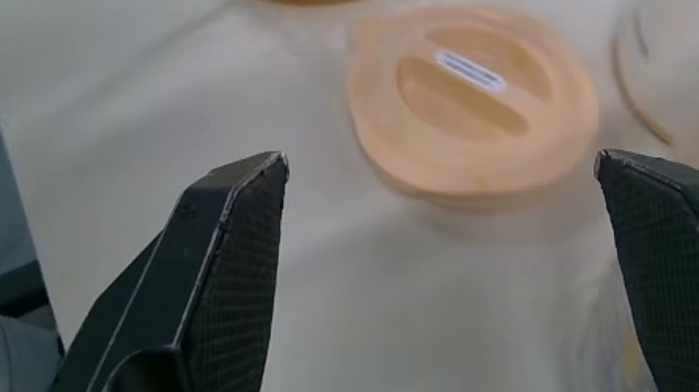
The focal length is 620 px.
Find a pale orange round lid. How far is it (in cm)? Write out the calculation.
Location: (471, 101)
Endpoints: (348, 103), (597, 103)
Apparent size = 597 − 348 = 249 px
Real size ≈ 12.4 cm
Distance from the camera = focal length × real size ÷ apparent size = 620 × 12.4 ÷ 249 = 30.9 cm
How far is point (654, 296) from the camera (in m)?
0.083
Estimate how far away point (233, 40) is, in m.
0.343
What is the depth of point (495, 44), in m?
0.325
